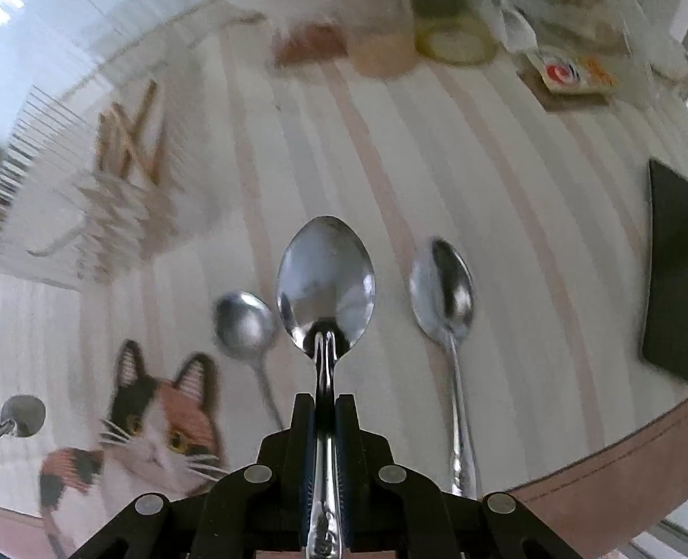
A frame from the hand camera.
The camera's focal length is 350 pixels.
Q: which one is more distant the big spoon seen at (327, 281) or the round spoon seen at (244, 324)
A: The round spoon is further.
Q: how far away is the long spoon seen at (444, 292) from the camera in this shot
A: Estimated at 18.1 centimetres.
